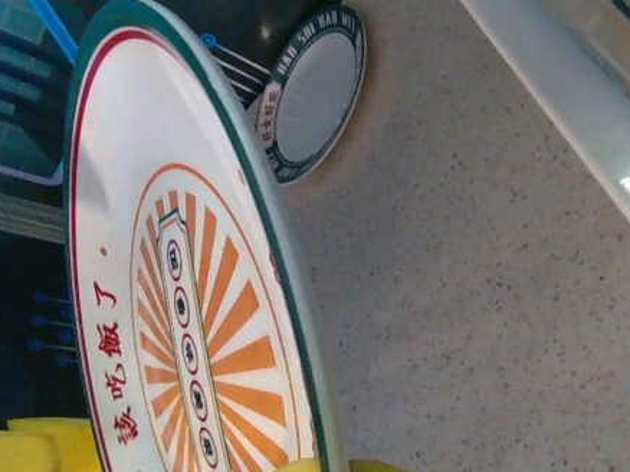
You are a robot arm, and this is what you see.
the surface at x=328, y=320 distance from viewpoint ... 472 millimeters
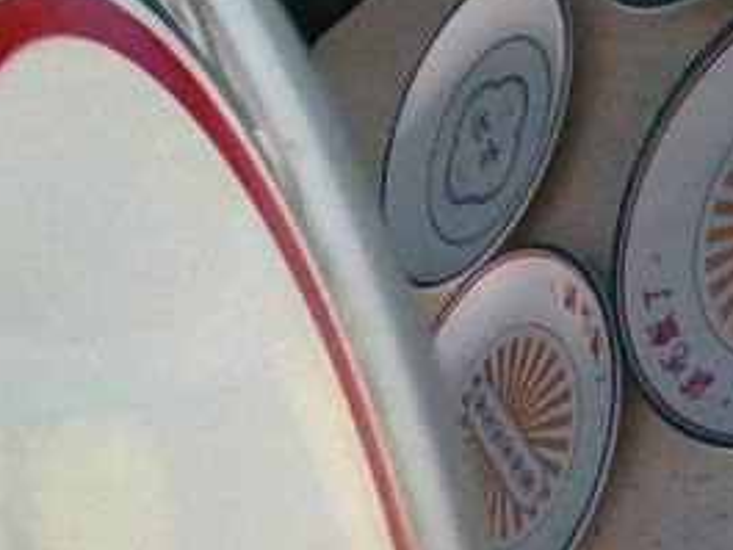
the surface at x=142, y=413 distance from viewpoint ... 139 millimeters
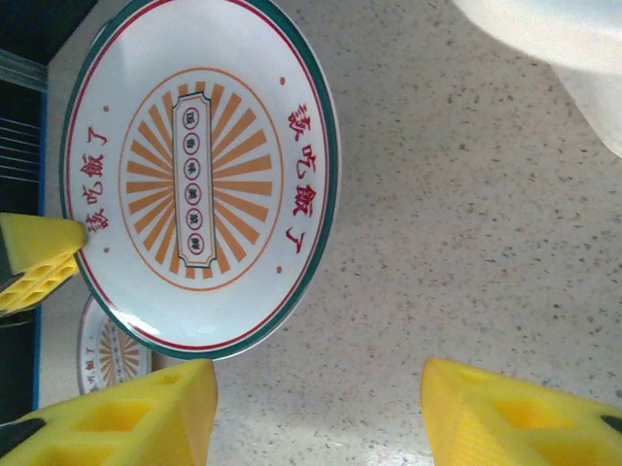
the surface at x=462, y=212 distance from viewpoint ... 219 millimeters
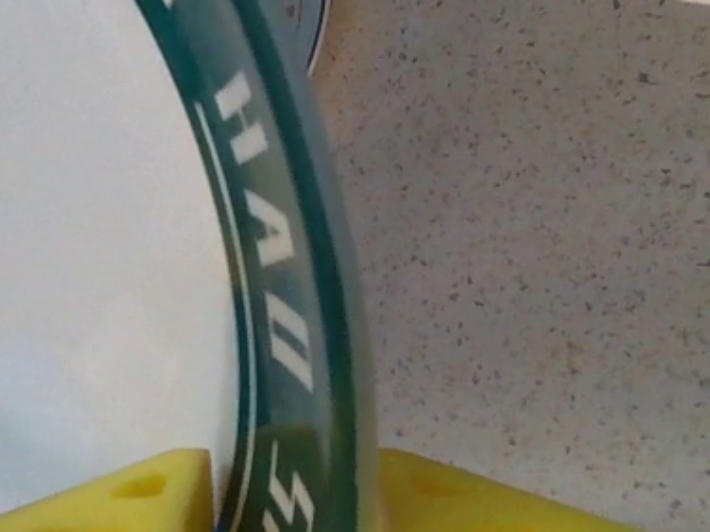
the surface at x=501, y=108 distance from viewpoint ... 304 millimeters
